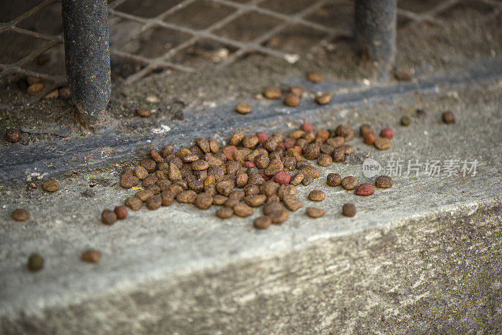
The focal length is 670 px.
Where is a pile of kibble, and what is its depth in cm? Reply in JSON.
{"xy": [247, 172], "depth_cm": 45.3}
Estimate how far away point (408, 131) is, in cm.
51.1
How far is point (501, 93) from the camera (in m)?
0.548
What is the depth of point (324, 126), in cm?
50.6
